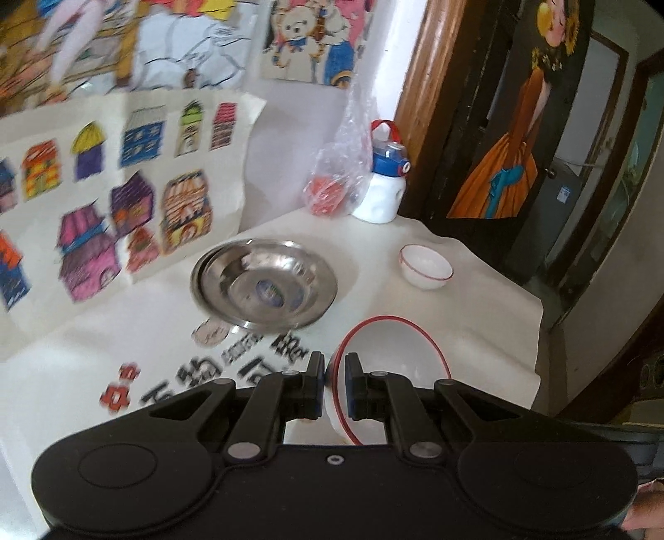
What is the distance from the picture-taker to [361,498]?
0.047 m

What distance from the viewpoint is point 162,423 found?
64 millimetres

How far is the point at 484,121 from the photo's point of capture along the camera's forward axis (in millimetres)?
735

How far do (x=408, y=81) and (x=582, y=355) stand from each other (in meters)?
1.363

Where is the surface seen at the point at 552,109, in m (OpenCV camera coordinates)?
(0.881, -0.717, 0.870)

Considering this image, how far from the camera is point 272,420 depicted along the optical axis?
7.3cm

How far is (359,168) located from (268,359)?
1.119 ft

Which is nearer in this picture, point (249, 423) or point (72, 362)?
point (249, 423)

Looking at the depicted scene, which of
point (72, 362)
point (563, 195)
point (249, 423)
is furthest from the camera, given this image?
point (563, 195)

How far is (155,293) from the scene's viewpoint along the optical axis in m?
0.331

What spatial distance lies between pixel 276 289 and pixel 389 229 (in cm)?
30.1

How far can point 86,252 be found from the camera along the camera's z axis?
0.254 meters

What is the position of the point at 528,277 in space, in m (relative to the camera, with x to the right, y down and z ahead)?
(1.357, -0.067, 1.865)

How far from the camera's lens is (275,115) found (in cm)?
40.2

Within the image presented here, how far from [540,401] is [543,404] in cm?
2.3

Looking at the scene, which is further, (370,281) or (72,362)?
(370,281)

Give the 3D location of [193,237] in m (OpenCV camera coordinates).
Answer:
(-0.190, -0.067, 0.386)

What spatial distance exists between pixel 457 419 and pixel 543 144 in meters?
1.403

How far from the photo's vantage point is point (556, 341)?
139.5cm

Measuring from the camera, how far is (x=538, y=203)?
155.5cm

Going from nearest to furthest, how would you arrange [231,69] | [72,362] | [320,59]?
[72,362] → [231,69] → [320,59]

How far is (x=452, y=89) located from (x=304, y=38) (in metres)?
0.387

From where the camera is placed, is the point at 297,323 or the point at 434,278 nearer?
the point at 297,323
